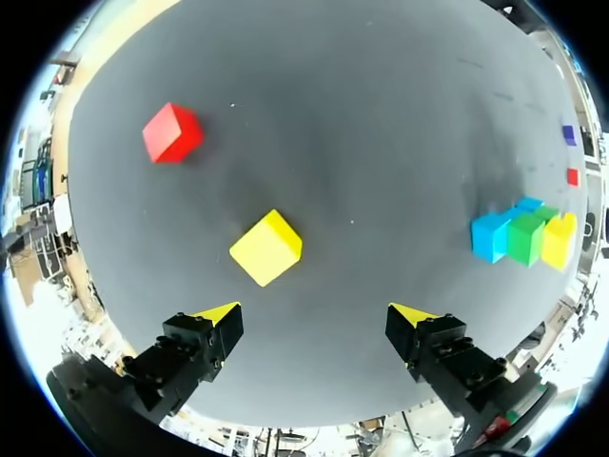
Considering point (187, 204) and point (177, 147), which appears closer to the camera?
point (177, 147)

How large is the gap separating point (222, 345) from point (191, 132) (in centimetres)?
12.8

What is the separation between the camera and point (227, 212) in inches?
5.25

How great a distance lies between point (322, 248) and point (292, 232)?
0.080 feet

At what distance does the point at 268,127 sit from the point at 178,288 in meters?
0.159

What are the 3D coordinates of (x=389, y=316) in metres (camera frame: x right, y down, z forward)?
(0.042, 0.046, 0.098)

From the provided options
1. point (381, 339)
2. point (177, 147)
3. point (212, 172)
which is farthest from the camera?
point (381, 339)

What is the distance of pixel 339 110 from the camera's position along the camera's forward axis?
115mm

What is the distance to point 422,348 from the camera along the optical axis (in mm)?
60

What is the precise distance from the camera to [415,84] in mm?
106

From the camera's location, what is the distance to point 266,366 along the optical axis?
17.9 cm

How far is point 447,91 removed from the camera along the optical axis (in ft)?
0.347

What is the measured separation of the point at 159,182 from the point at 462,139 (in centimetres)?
25.1

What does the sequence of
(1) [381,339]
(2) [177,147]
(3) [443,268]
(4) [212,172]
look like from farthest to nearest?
(1) [381,339], (3) [443,268], (4) [212,172], (2) [177,147]

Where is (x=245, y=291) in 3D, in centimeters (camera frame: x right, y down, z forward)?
(-5.6, 4.8, 15.1)

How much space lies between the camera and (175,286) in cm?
15.1

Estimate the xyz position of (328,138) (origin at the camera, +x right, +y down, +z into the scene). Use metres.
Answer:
(0.010, -0.062, 0.121)

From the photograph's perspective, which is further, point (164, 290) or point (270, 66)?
point (164, 290)

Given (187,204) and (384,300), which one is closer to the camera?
(187,204)

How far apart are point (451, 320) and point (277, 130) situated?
14.4cm

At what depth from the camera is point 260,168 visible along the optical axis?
0.411 feet

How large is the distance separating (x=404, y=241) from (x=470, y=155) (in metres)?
0.097

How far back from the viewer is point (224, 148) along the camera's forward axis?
0.120m
